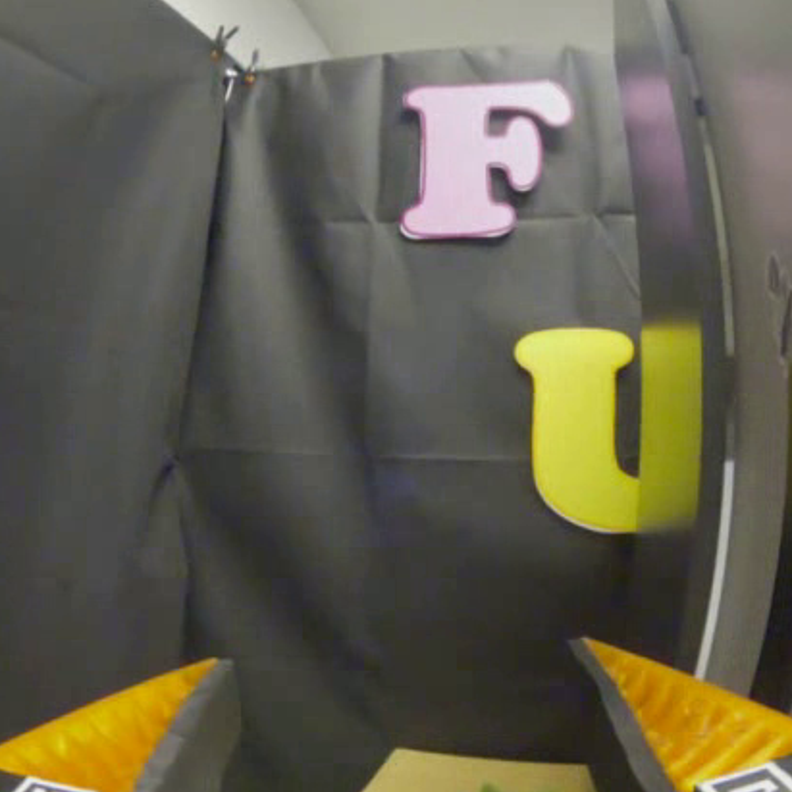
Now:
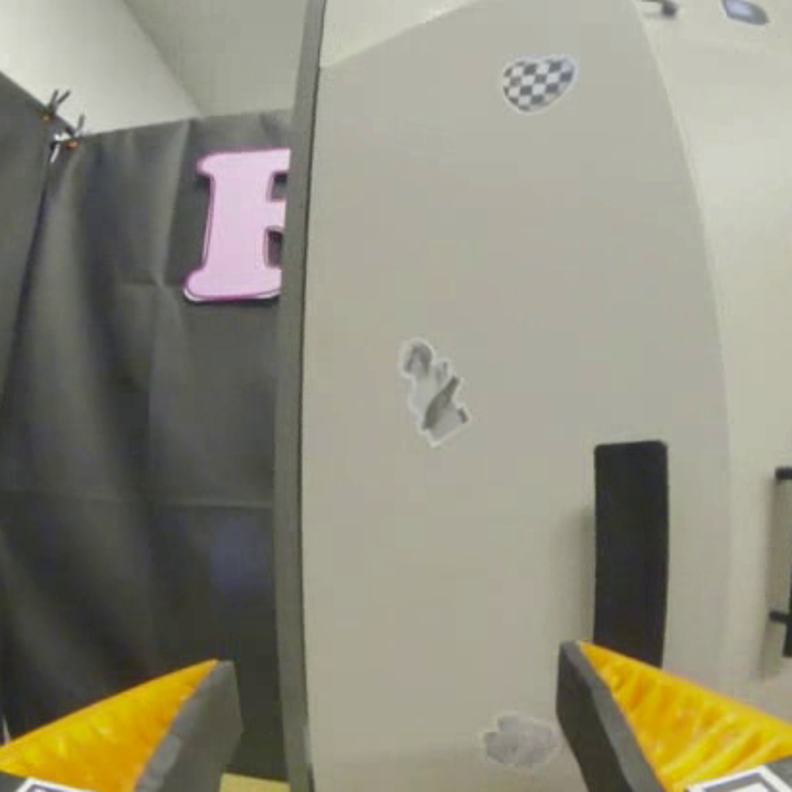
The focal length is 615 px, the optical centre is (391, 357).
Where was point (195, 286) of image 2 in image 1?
[412, 223]
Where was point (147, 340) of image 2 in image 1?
[361, 280]
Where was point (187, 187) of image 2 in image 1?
[393, 121]
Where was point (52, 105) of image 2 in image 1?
[221, 40]
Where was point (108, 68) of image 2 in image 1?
[263, 16]
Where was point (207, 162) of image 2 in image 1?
[413, 96]
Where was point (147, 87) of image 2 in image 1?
[301, 37]
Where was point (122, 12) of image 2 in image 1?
out of view
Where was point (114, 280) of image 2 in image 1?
[318, 217]
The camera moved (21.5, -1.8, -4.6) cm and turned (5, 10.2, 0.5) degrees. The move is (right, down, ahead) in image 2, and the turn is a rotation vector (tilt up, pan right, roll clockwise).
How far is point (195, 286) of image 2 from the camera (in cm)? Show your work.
Same point in image 1: (412, 223)
Lens distortion: too large to triangulate
Depth: about 110.7 cm
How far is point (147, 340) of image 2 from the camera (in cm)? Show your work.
Same point in image 1: (361, 280)
Lens distortion: too large to triangulate
Depth: about 107.7 cm
